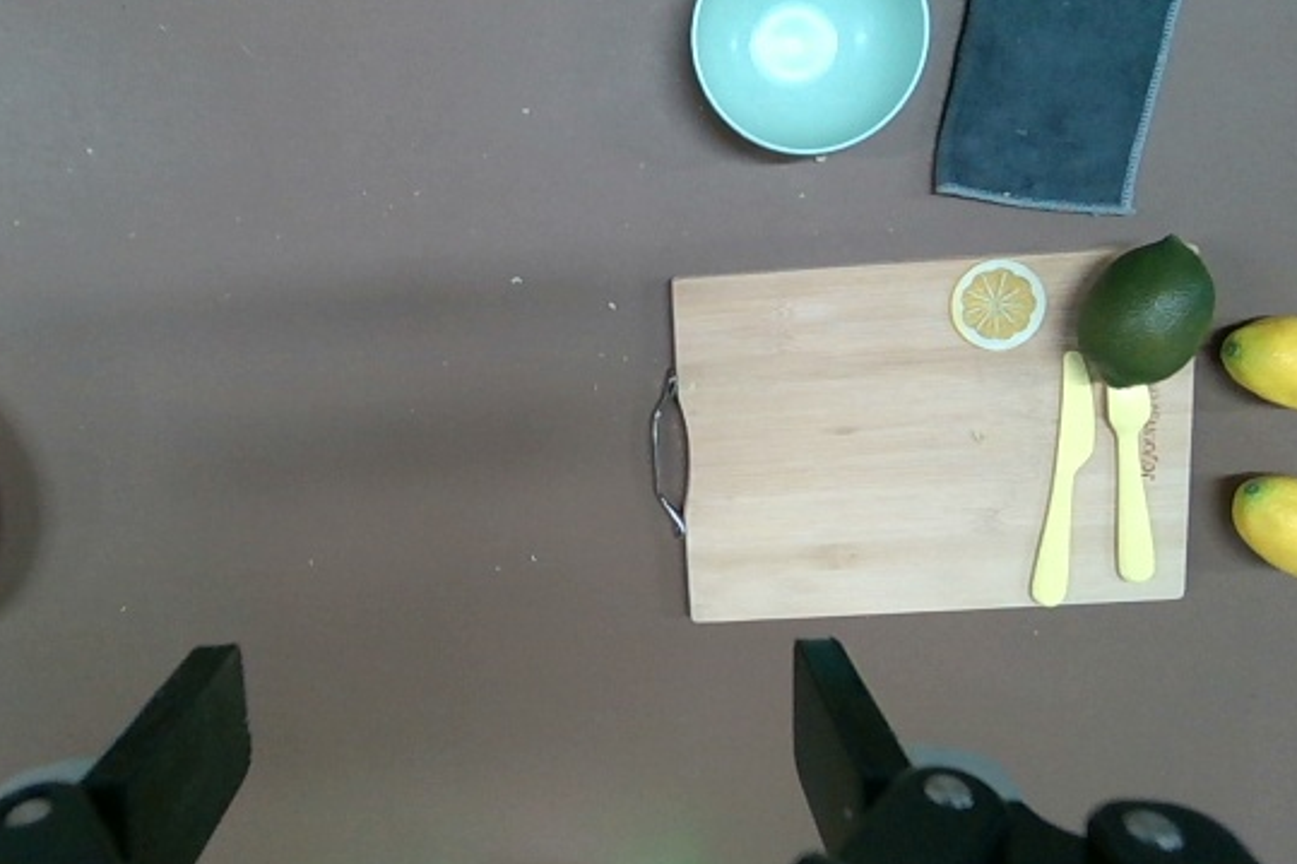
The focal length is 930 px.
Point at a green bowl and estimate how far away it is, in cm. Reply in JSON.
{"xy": [809, 30], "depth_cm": 56.7}
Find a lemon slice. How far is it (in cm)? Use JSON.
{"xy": [997, 299], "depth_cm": 58.6}
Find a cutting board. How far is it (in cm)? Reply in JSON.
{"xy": [869, 451], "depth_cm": 61.0}
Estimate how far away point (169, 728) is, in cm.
12.2
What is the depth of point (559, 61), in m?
0.58
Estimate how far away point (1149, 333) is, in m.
0.53
